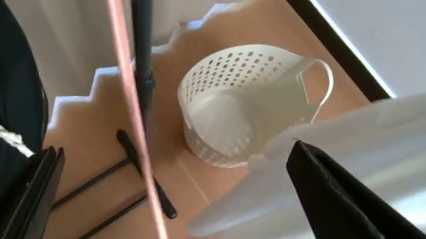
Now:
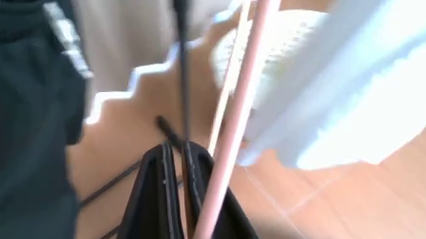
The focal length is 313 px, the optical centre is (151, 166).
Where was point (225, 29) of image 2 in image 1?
[196, 40]
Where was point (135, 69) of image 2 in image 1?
[96, 71]
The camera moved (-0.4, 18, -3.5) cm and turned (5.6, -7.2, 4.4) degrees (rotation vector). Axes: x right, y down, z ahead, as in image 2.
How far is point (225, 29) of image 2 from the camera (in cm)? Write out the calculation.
Match in image 1: (196, 40)
Lens distortion: small
Corrected for the turn = (196, 40) rotated by (-5.6, 7.2, -4.4) degrees = (226, 67)
Shift in y = 67 - 29 = 38 px
Pixels from centre = 67 - 166 = -99 px
Depth = (focal length × move down - pixels from centre × move ahead) / shift = (313 × 18 - (-99) × (-3.5)) / 38 = (5634 - 346.5) / 38 = 5287.5 / 38 = 139.1 cm
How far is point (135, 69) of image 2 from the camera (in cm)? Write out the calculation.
Match in image 1: (96, 71)
Lens distortion: small
Corrected for the turn = (96, 71) rotated by (-5.6, 7.2, -4.4) degrees = (131, 108)
Shift in y = 108 - 69 = 39 px
Pixels from centre = 108 - 166 = -58 px
Depth = (focal length × move down - pixels from centre × move ahead) / shift = (313 × 18 - (-58) × (-3.5)) / 39 = (5634 - 203) / 39 = 5431 / 39 = 139.3 cm
